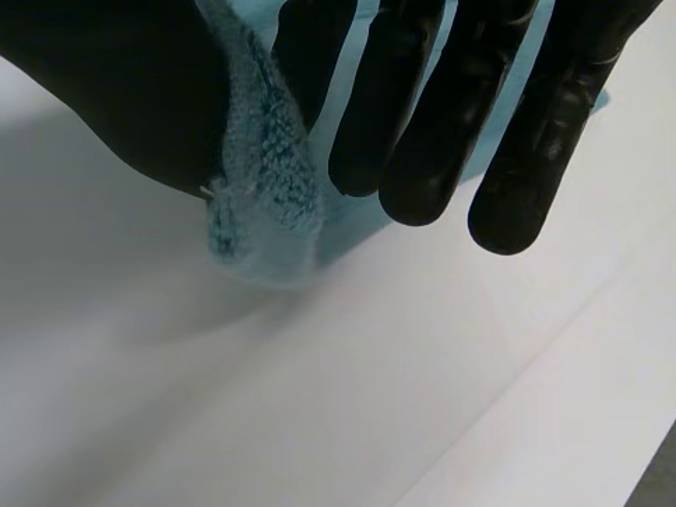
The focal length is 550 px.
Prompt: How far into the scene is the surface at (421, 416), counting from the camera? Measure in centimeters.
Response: 26.7 cm

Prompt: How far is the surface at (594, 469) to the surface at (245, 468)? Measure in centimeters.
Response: 24.1 cm

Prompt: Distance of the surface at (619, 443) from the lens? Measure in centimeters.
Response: 36.6 cm

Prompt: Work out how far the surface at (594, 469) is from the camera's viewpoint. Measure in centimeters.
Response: 34.5 cm

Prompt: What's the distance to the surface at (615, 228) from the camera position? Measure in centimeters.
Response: 39.5 cm

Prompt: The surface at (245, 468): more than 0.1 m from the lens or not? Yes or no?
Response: yes

